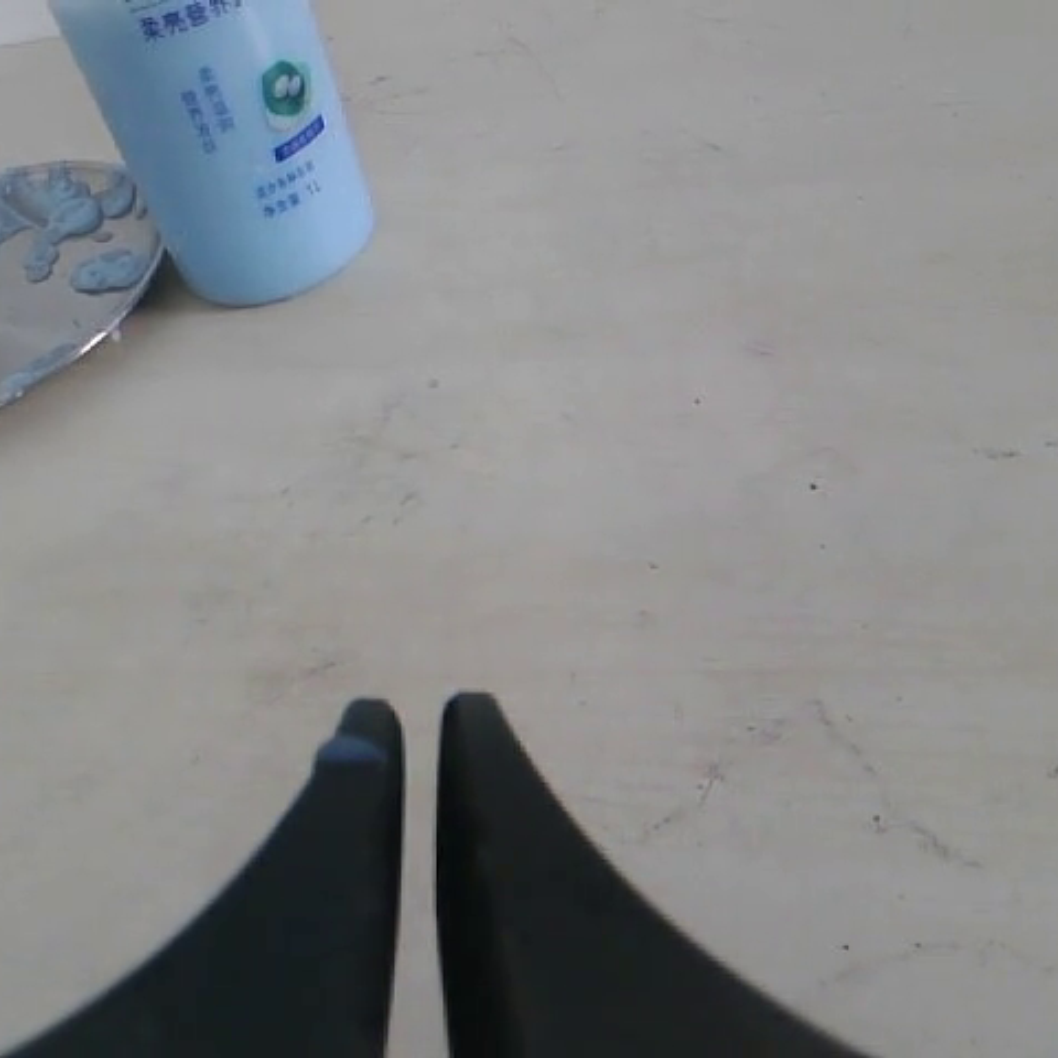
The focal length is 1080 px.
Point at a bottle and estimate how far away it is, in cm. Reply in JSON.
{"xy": [212, 89], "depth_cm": 38.1}
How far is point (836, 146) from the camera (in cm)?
42.3
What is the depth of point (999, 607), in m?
0.268
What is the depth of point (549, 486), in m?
0.334
